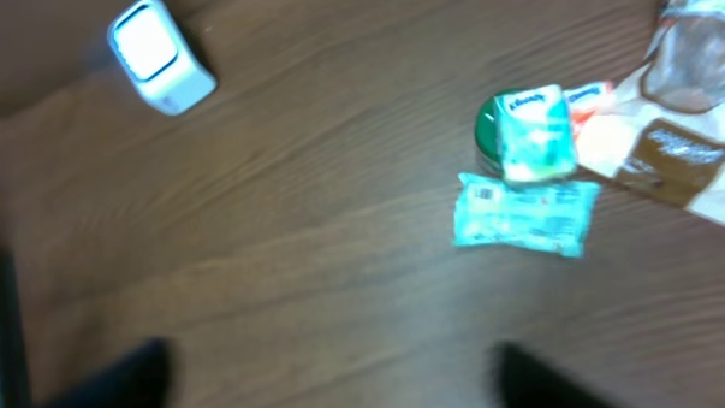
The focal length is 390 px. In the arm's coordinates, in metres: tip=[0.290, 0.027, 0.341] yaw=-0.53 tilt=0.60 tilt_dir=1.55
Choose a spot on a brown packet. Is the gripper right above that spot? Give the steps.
Brown packet: at (677, 159)
Spot straight below the gripper: (440, 274)
Offset right in the picture ~ 0.209 m
Offset up in the picture ~ 0.108 m
Picture right, in the arm's axes = (cos(yaw), sin(yaw)) = (cos(-0.53), sin(-0.53)) = (0.863, -0.506)
Picture up, in the arm's axes = (-sin(yaw), cos(yaw)) = (0.506, 0.863)
Move = offset right * picture right + offset up * picture up = 0.209 * (0.863, -0.506) + 0.108 * (0.506, 0.863) = (0.235, -0.013) m
New position = tip + move = (0.290, 0.027) + (0.235, -0.013) = (0.525, 0.014) m
Length of the move = sqrt(0.235**2 + (-0.013)**2) = 0.235 m
Lined up (within 0.02 m)? 0.235 >= 0.02, so no
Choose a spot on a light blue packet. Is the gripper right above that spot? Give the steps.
Light blue packet: at (521, 214)
Spot straight below the gripper: (440, 274)
Offset right in the picture ~ 0.080 m
Offset up in the picture ~ 0.062 m
Picture right, in the arm's axes = (cos(yaw), sin(yaw)) = (cos(-0.53), sin(-0.53)) = (0.863, -0.506)
Picture up, in the arm's axes = (-sin(yaw), cos(yaw)) = (0.506, 0.863)
Move = offset right * picture right + offset up * picture up = 0.080 * (0.863, -0.506) + 0.062 * (0.506, 0.863) = (0.100, 0.013) m
New position = tip + move = (0.290, 0.027) + (0.100, 0.013) = (0.390, 0.040) m
Length of the move = sqrt(0.100**2 + 0.013**2) = 0.101 m
Lined up (within 0.02 m)? 0.101 >= 0.02, so no
